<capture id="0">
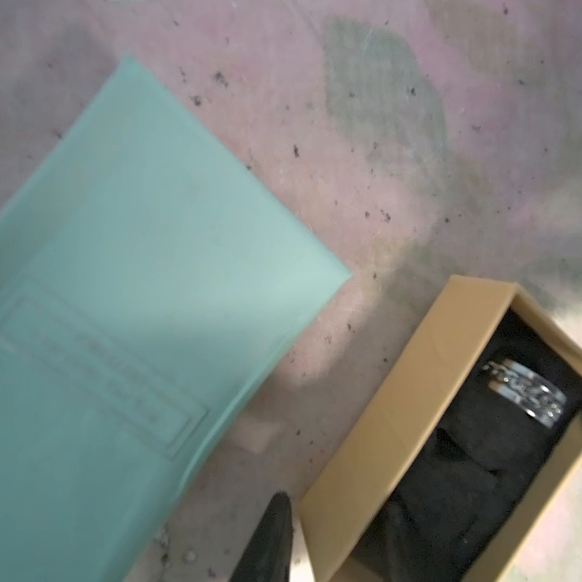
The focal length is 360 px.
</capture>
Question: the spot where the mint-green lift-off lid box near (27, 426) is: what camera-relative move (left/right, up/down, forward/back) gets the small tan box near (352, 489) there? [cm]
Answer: Left 5.1cm, then up 2.6cm, then back 3.3cm

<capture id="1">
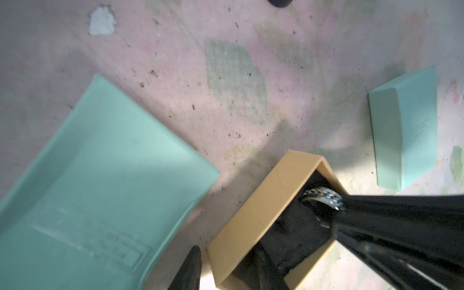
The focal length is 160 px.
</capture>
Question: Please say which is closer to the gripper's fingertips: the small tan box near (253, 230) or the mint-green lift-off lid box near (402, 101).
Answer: The small tan box

